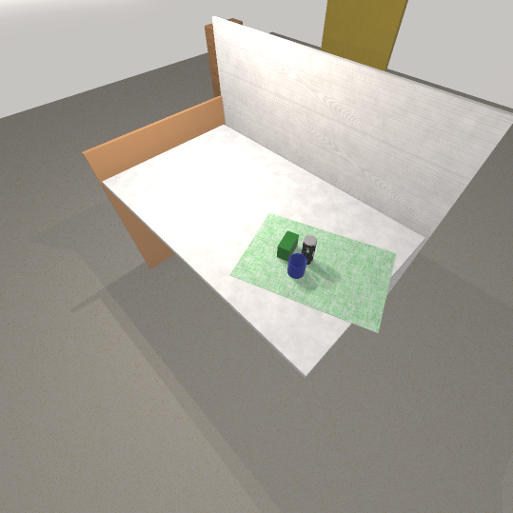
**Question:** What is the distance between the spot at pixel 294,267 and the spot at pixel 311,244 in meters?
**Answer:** 0.113 m.

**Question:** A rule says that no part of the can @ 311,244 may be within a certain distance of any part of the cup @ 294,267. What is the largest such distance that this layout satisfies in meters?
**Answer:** 0.013 m.

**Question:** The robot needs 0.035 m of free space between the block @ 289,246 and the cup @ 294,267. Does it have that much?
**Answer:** No.

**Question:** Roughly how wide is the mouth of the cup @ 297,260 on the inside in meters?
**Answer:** 0.067 m.

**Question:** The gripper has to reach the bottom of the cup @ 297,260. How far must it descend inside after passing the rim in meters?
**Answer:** 0.073 m.

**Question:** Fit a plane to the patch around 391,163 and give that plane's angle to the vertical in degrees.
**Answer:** 0°.

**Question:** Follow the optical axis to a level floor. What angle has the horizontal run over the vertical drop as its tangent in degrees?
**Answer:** 38°.

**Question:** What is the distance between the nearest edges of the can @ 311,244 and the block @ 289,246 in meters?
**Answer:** 0.040 m.

